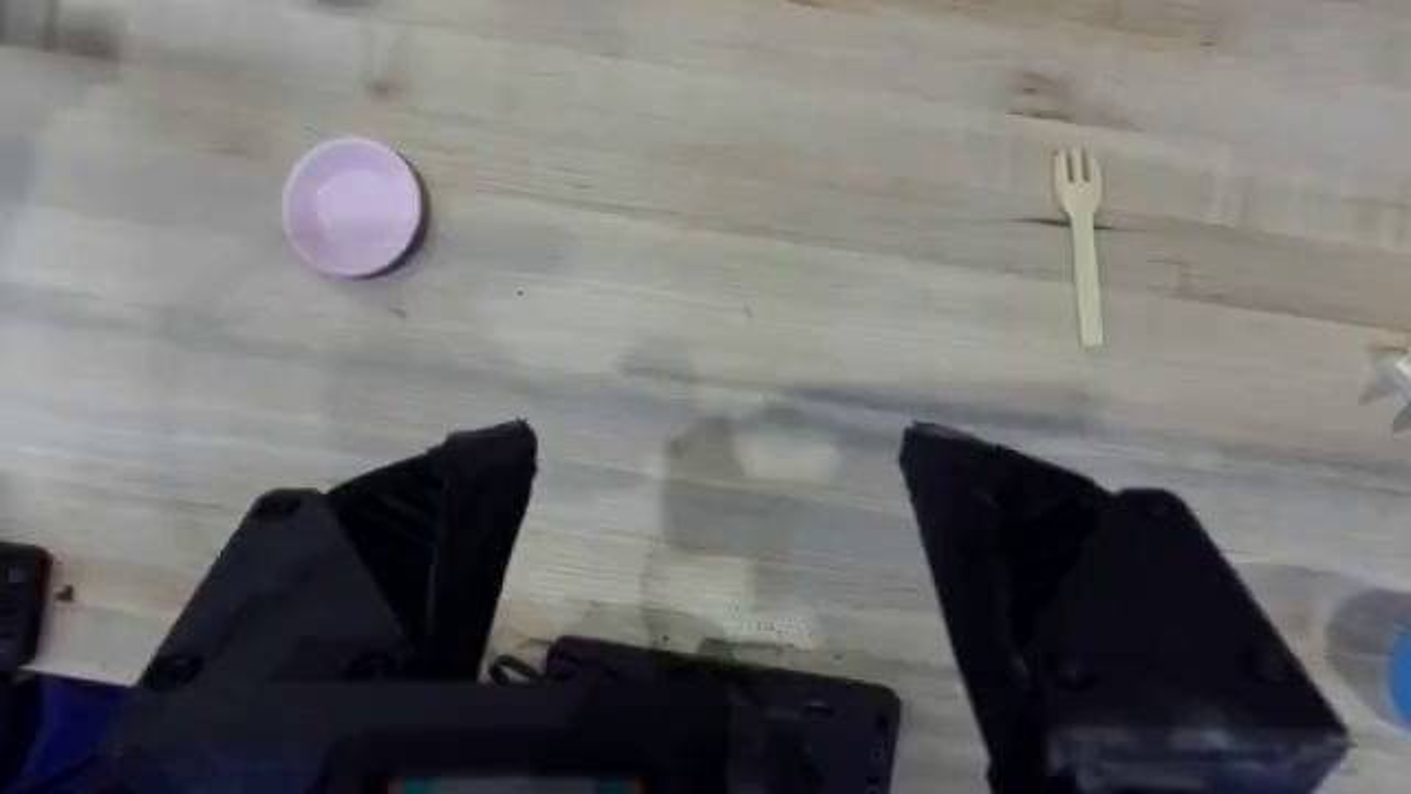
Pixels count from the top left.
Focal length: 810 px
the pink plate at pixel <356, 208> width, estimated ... 8.1 centimetres
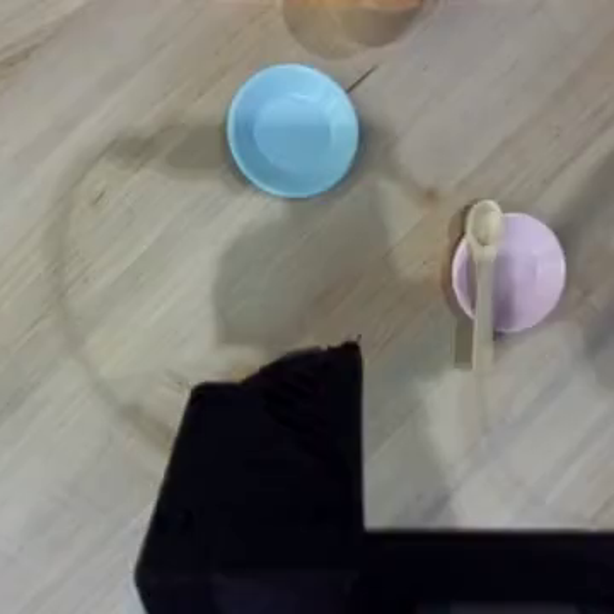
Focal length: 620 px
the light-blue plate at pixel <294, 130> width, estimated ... 7.9 centimetres
